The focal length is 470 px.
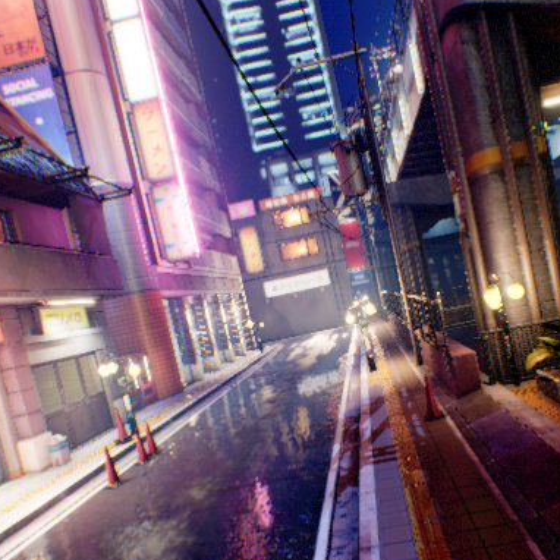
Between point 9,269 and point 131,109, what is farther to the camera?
point 131,109

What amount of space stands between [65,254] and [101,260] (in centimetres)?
178

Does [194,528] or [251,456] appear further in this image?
[251,456]

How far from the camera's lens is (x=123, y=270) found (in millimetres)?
20174

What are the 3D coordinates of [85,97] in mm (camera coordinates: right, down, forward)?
(-7538, -7116, 20586)

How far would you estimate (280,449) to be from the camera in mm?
9695

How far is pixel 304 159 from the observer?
239 ft

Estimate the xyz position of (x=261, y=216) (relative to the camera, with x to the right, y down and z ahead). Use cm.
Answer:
(-139, -571, 4515)

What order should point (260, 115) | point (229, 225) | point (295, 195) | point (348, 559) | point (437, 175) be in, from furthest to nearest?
point (260, 115) → point (295, 195) → point (229, 225) → point (437, 175) → point (348, 559)

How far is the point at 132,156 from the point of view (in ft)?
69.4

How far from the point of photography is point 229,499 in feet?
25.1

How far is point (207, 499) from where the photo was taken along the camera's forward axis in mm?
7896

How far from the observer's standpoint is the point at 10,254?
1158 cm

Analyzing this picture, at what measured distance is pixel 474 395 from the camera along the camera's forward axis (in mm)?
8873

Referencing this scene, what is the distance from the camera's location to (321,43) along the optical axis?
239 feet

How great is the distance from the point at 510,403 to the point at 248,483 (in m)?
4.84

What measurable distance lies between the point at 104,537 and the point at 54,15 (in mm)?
20550

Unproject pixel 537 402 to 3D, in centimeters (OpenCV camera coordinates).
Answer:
(447, 213, 748)

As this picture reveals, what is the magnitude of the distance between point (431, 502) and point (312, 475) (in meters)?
2.82

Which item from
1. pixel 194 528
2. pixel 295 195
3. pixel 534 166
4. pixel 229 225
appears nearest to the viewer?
pixel 194 528

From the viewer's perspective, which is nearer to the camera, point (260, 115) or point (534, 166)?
point (534, 166)

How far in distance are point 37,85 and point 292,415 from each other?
16.2 m

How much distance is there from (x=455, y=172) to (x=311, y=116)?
215 ft
